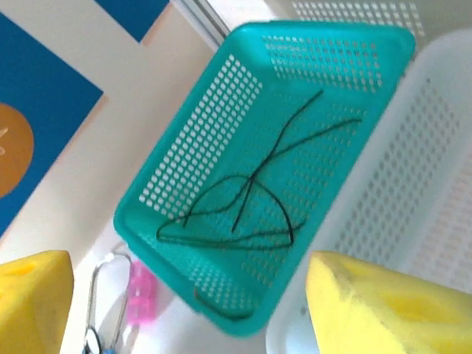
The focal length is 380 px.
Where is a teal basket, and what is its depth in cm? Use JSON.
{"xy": [269, 67], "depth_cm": 57.0}
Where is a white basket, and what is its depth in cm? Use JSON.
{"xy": [409, 212], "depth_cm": 36.0}
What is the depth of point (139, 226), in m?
0.50
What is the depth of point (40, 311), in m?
0.08
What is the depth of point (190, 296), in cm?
37.3
